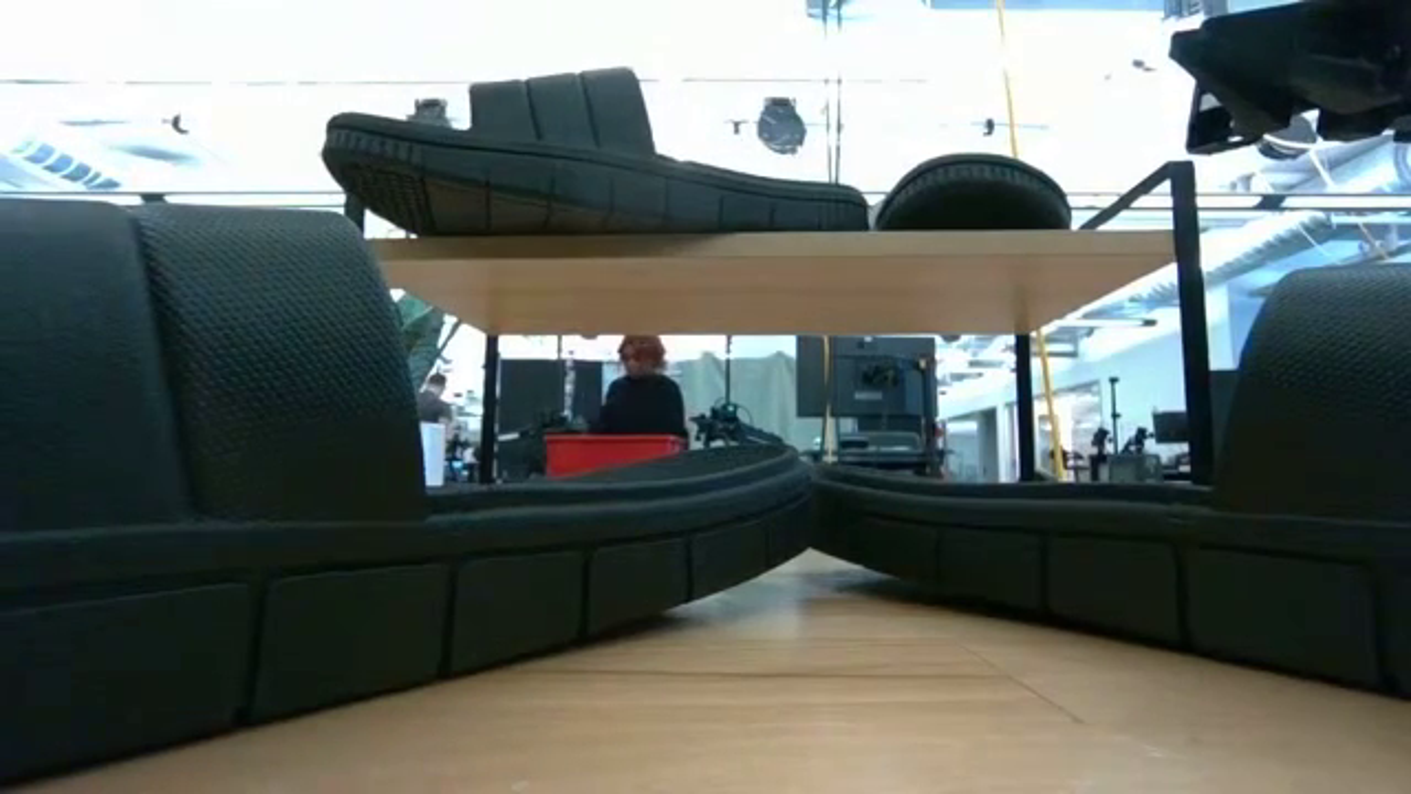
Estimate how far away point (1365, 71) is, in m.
0.300
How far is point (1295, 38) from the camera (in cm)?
30.4
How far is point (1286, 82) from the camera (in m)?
0.313
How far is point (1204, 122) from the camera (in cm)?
41.5
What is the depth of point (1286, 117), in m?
0.344
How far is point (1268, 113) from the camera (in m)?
0.341
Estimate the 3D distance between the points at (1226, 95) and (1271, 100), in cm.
2.0
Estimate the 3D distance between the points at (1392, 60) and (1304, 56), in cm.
3.0
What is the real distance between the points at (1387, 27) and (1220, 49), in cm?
6.0
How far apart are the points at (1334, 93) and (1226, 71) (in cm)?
4.3
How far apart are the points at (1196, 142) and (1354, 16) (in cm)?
11.4
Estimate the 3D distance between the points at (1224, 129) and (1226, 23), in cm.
12.7
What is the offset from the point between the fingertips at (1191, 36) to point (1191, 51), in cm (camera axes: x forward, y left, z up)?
0.8, -0.5, -0.3
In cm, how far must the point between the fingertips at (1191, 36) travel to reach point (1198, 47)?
1.1
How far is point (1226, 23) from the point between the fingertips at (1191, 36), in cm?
1.4
